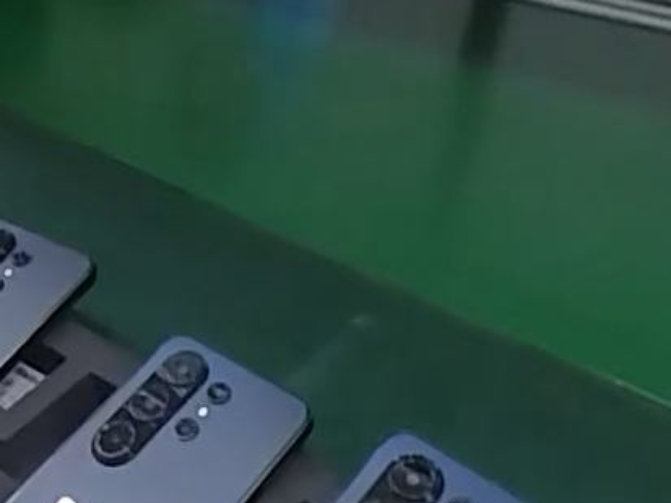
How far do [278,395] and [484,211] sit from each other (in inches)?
40.99

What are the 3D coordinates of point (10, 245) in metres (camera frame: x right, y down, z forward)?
(-0.161, -0.003, 0.445)

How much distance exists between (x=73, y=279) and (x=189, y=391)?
0.096 metres

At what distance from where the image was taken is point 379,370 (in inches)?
17.80

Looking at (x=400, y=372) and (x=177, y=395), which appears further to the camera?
(x=400, y=372)

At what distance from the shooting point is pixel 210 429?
14.26 inches

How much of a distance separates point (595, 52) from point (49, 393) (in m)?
0.697

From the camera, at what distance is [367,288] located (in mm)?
516

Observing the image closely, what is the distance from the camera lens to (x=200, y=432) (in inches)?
14.22

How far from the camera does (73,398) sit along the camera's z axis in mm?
388

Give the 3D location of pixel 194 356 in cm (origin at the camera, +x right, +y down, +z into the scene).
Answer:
(-5.9, 4.4, 38.4)

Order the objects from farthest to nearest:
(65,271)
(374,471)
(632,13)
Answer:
(632,13) → (65,271) → (374,471)

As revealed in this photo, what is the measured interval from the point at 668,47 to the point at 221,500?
2.253 ft

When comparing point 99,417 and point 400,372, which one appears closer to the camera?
point 99,417

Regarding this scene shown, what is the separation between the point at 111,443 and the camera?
357 millimetres

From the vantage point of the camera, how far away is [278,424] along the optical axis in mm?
359

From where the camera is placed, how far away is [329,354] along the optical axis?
0.463 m

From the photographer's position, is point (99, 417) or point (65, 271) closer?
point (99, 417)

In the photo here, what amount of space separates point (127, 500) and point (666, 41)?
27.08 inches

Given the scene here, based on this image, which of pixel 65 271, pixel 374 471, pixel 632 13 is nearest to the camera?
pixel 374 471

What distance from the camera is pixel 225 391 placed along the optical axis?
37.1 cm

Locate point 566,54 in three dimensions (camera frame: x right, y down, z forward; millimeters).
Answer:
(228, -198, 951)

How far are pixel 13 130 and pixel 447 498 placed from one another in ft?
1.377
